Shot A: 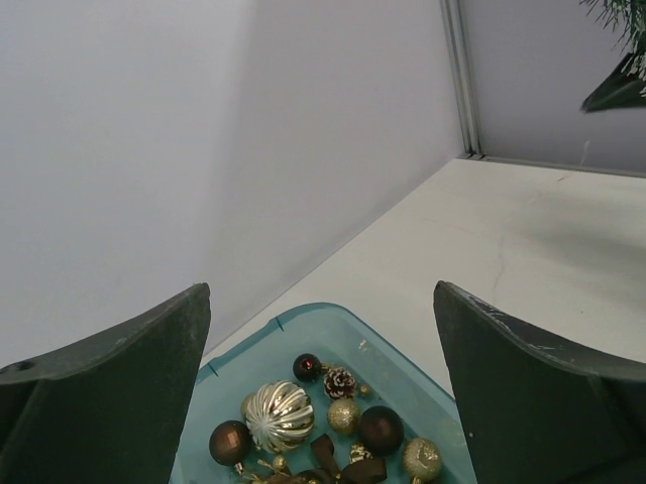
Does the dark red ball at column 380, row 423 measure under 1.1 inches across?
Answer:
No.
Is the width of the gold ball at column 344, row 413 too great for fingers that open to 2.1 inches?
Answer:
No.
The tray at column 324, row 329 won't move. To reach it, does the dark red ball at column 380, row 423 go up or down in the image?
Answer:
Up.
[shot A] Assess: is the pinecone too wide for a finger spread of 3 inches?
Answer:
No.
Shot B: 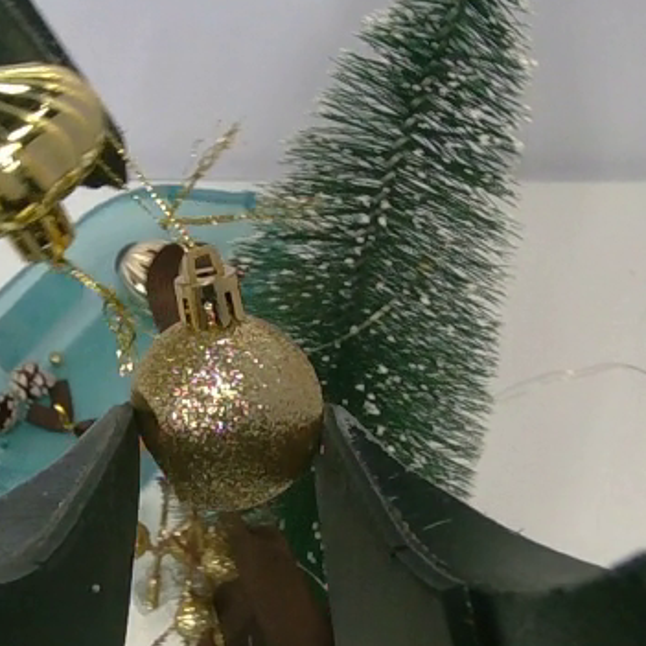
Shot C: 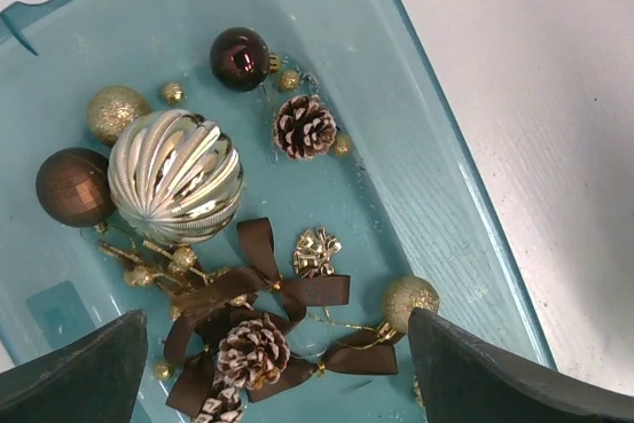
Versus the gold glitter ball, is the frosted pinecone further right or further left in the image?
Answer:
Right.
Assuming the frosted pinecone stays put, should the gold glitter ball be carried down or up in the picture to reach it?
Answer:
Down.
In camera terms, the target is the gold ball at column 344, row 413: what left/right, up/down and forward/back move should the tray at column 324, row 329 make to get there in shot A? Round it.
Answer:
1 inch right, 3 inches down and 3 inches back.
